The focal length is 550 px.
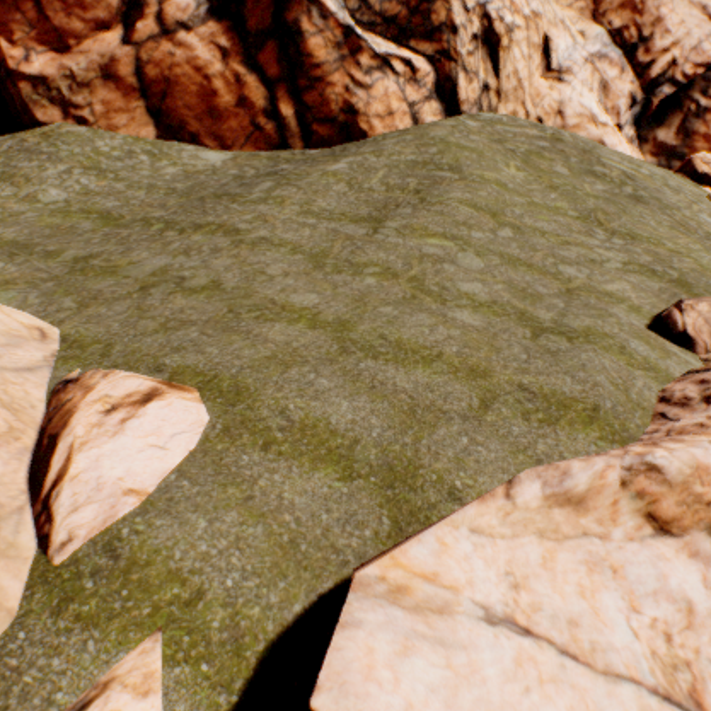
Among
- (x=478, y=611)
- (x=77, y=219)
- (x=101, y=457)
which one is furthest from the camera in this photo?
(x=77, y=219)

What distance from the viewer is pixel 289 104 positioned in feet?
90.3

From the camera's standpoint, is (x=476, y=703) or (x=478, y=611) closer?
(x=476, y=703)

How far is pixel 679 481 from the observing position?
264 inches

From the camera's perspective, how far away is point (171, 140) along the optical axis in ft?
91.8

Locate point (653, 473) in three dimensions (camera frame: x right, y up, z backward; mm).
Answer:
(3871, -1511, -6787)

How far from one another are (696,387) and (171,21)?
91.7 feet

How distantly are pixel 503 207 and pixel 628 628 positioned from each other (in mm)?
15904

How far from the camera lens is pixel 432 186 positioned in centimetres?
2032

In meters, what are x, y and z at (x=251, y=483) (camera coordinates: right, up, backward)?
(-1.36, -1.71, -7.66)

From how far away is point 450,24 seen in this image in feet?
92.9

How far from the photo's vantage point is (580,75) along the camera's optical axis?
38.5 meters

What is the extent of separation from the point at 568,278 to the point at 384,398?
8.04 m

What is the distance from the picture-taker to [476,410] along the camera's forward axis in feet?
30.1

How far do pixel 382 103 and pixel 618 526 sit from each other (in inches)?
1034

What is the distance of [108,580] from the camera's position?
6336mm

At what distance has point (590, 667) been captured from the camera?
5.07m

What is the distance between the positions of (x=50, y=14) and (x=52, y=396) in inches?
1050

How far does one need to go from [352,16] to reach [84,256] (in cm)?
2122

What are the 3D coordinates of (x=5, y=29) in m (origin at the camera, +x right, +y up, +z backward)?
(-17.15, 16.22, -28.01)

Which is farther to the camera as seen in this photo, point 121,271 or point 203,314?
point 121,271

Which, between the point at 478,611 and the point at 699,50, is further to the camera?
the point at 699,50

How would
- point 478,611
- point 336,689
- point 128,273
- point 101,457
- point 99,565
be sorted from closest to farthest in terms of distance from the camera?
point 336,689 < point 478,611 < point 99,565 < point 101,457 < point 128,273
